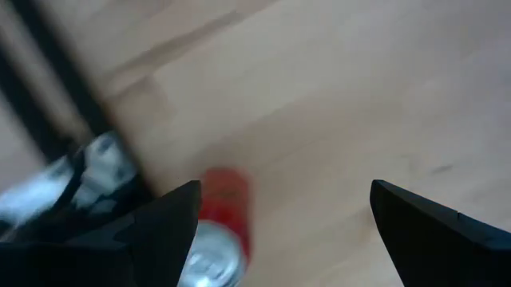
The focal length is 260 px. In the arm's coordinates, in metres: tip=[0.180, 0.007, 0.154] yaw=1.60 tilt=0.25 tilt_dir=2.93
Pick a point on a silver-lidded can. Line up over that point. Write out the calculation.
Silver-lidded can: pixel (215, 264)
Going straight down, the gripper lands at: (258, 148)
Gap right in the picture ≈ -0.036 m
Gap up in the picture ≈ -0.068 m
Picture right, in the arm's axes = (cos(yaw), sin(yaw)) = (cos(1.60), sin(1.60)) = (-0.029, 1.000)
Picture up, in the arm's axes = (-sin(yaw), cos(yaw)) = (-1.000, -0.029)
Move = gap right · picture right + gap up · picture up = -0.036 · (-0.029, 1.000) + (-0.068) · (-1.000, -0.029) = (0.069, -0.034) m
Target = tip + move = (0.180, 0.007) + (0.069, -0.034) = (0.249, -0.027) m
Distance to move = √(0.069² + (-0.034)²) = 0.077 m
Lined up before the move (within 0.02 m)? 0.077 ≥ 0.02, so no
